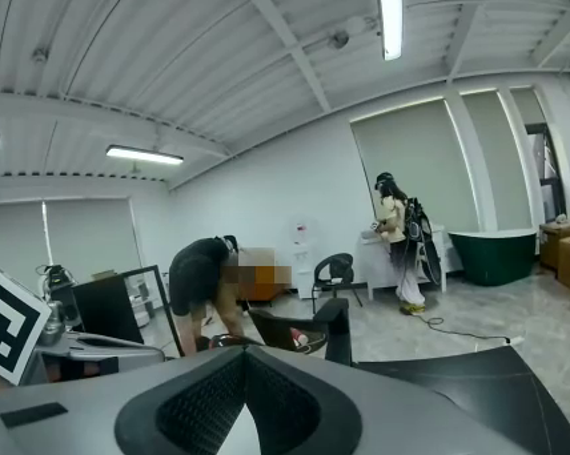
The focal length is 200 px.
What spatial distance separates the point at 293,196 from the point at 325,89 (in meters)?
1.57

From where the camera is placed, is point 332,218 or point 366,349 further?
point 332,218

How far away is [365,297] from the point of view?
8.097 ft

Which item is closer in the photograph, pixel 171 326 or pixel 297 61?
pixel 171 326

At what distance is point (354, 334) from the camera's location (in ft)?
5.66

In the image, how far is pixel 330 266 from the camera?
2330 millimetres

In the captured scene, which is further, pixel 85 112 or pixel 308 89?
pixel 308 89

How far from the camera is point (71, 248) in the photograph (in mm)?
2191

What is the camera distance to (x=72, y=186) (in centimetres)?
223.1

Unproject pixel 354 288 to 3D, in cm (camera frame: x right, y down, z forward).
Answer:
(103.8, 86.6, 285.2)

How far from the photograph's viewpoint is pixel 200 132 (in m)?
2.68

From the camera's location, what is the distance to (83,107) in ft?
4.16

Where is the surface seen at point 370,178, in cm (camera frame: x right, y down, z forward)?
(121.8, -69.0, 280.2)

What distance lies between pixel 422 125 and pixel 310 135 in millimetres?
1618

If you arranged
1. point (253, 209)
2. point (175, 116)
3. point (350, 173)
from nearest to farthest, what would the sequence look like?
point (175, 116) → point (350, 173) → point (253, 209)

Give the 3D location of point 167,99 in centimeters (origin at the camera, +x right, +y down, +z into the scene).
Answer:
(-122.7, -145.0, 179.9)

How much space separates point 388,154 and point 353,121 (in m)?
0.69

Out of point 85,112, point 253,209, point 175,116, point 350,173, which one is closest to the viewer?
point 85,112

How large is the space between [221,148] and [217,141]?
0.13m

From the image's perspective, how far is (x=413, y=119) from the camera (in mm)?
2546

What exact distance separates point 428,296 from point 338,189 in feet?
5.89

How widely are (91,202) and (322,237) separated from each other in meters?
4.01

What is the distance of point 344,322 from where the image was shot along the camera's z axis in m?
0.35
